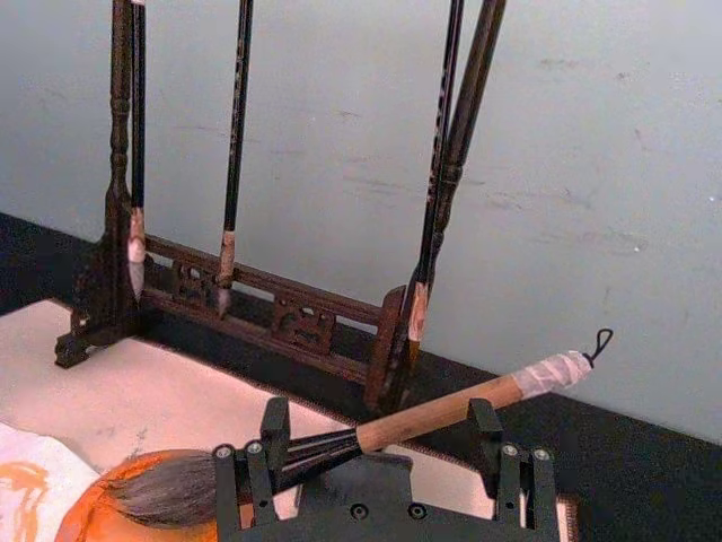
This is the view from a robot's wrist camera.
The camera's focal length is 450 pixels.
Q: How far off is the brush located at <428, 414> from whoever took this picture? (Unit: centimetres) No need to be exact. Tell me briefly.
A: The depth of the brush located at <428, 414> is 22 cm.
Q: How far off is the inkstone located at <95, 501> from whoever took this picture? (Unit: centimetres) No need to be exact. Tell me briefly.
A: The depth of the inkstone located at <95, 501> is 24 cm.
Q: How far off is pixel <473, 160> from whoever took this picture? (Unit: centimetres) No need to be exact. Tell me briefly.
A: The depth of pixel <473, 160> is 40 cm.
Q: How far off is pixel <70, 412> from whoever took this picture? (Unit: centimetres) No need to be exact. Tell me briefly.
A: The depth of pixel <70, 412> is 31 cm.
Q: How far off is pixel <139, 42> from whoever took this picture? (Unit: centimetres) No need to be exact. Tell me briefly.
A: The depth of pixel <139, 42> is 30 cm.
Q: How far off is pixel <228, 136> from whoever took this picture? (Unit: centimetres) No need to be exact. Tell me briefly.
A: The depth of pixel <228, 136> is 49 cm.
